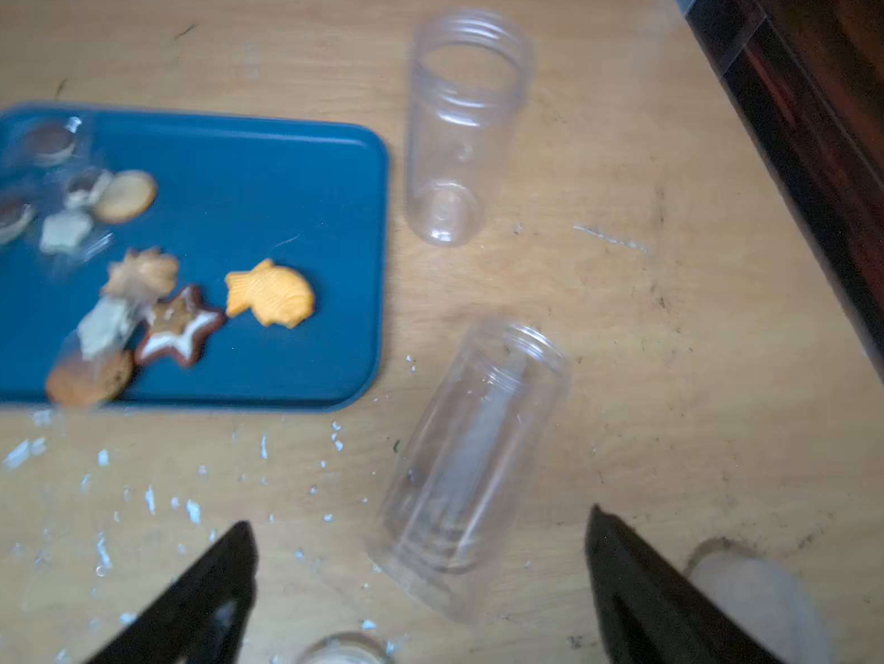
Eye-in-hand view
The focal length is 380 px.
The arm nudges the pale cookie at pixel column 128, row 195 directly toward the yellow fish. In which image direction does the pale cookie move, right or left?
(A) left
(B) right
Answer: B
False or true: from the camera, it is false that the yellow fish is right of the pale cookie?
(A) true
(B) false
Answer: B
